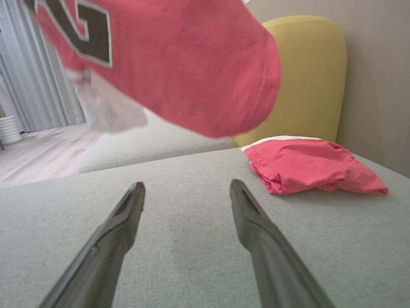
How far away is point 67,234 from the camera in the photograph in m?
0.269

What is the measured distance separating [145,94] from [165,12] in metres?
0.061

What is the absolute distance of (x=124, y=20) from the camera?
157 mm

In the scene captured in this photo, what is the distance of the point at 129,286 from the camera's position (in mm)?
200

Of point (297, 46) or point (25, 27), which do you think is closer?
point (297, 46)

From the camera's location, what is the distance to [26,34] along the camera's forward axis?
3.061 metres

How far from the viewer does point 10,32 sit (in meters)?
2.998

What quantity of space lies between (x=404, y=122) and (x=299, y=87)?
0.885ft

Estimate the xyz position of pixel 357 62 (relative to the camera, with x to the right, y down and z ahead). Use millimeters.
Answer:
(446, -265, 666)

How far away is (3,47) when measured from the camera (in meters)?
3.025

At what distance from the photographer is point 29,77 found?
3.231 m

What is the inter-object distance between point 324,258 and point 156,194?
0.246 meters

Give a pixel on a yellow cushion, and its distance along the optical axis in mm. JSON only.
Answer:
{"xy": [308, 77], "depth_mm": 649}

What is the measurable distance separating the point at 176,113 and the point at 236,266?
16.9cm

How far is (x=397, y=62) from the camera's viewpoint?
0.565 m

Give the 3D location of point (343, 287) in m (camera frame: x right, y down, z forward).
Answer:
(0.130, 0.125, 0.196)

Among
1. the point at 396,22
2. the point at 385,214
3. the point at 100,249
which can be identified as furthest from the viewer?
the point at 396,22

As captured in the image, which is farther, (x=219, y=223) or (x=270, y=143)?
(x=270, y=143)
